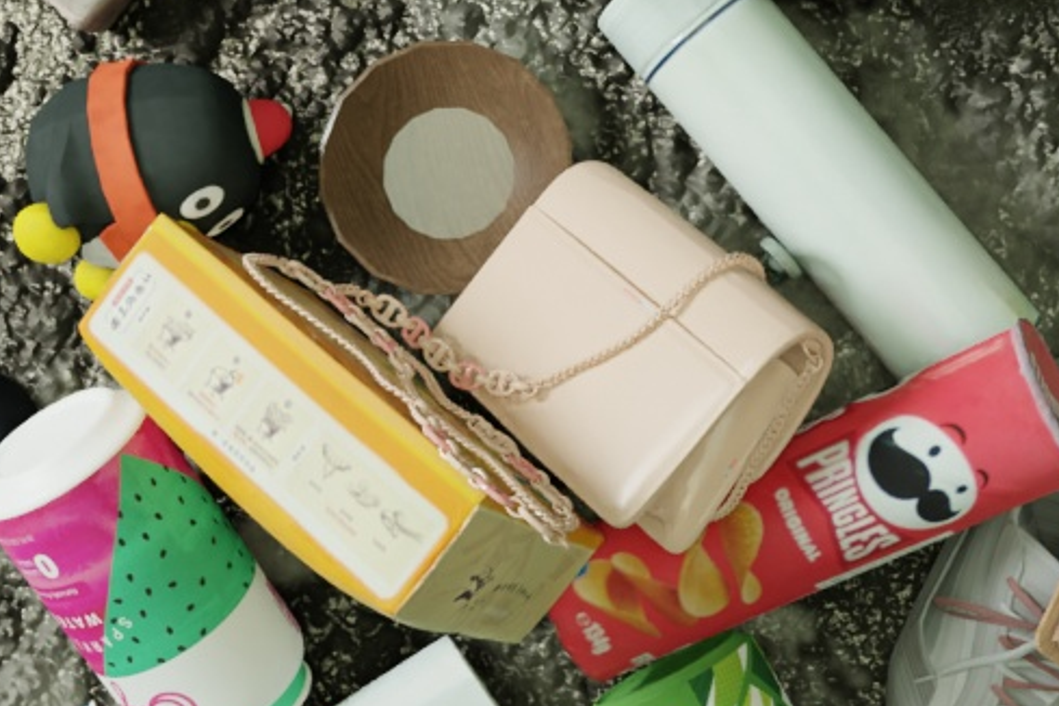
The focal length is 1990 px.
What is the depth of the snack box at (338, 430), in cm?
84.8
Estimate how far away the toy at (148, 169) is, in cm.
90.8
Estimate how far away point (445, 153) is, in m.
0.906
